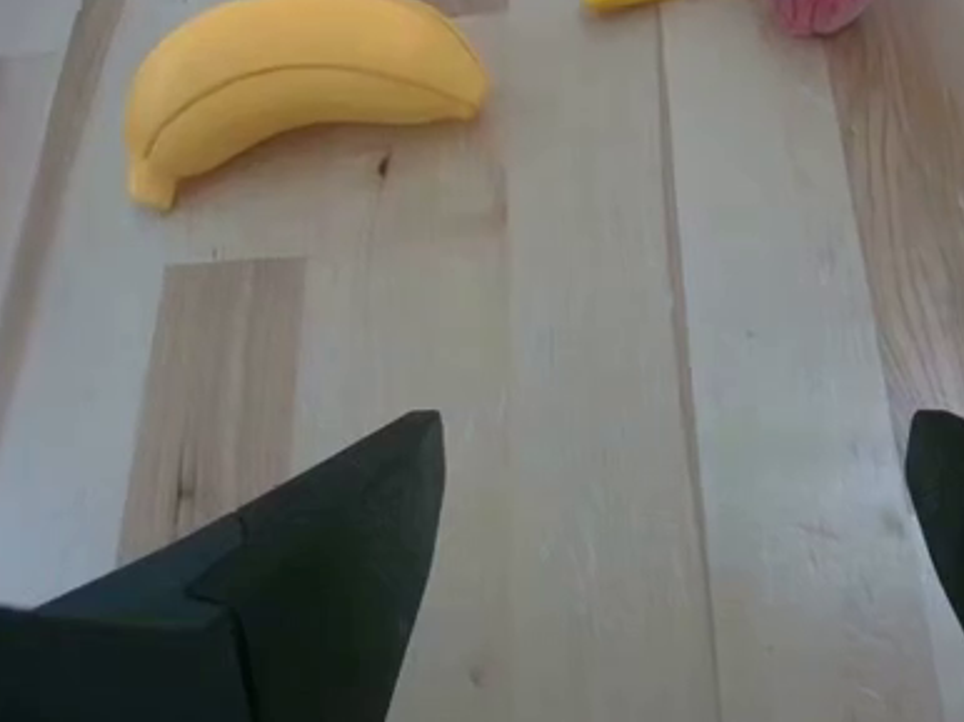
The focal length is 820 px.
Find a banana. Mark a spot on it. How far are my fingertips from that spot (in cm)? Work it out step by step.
Where the fingertips would meet: at (681, 441), depth ≈ 10.9 cm
Banana: at (303, 78), depth ≈ 19.9 cm
Ahead = object depth − fingertip depth = 19.9 − 10.9 = 9.0 cm
Right of the fingertips ≈ -8.4 cm
Down from the fingertips ≈ -7.4 cm
Straight-line distance = √(ahead² + right² + down²) = √(9.0² + (-8.4)² + (-7.4)²) = 14.4 cm
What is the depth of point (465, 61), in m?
0.21
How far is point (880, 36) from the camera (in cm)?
22.2
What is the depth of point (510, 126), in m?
0.22
